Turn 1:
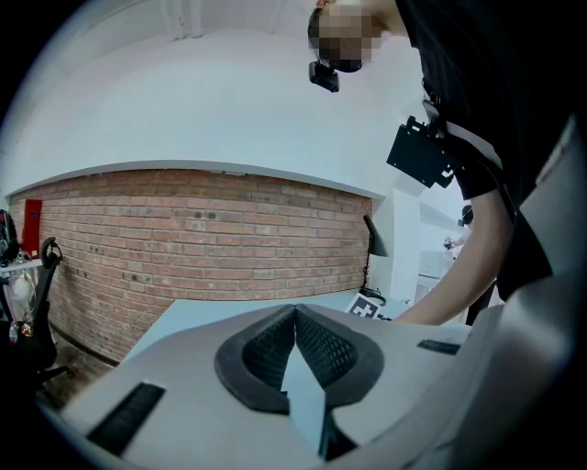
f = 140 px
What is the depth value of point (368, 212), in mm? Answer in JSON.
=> {"result_mm": 971}
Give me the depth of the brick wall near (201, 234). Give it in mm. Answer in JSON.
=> {"result_mm": 625}
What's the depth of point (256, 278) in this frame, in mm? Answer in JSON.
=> {"result_mm": 711}
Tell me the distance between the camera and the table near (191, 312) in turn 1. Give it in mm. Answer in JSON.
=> {"result_mm": 491}
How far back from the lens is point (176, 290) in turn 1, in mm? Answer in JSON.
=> {"result_mm": 570}
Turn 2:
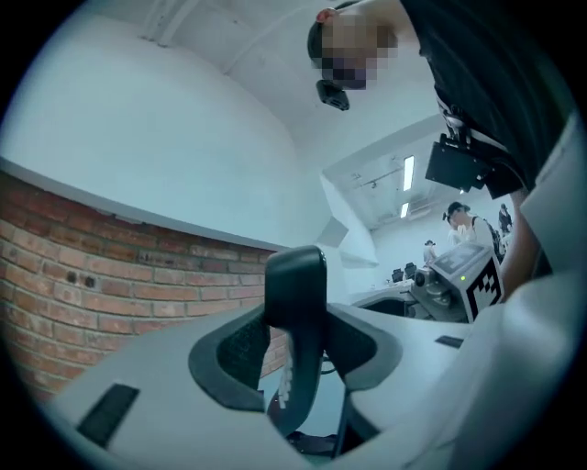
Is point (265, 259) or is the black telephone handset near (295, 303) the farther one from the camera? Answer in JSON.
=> {"result": "point (265, 259)"}
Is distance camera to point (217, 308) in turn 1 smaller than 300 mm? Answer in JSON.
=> {"result": false}
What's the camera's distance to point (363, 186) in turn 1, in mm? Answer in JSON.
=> {"result_mm": 779}
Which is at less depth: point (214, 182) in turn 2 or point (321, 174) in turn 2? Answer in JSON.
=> {"result": "point (214, 182) in turn 2"}
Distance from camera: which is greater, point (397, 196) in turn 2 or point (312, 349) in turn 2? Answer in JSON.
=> {"result": "point (397, 196) in turn 2"}
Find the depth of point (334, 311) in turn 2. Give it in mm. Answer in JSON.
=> {"result_mm": 83}
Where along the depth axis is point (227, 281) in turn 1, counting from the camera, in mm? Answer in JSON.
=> {"result_mm": 662}
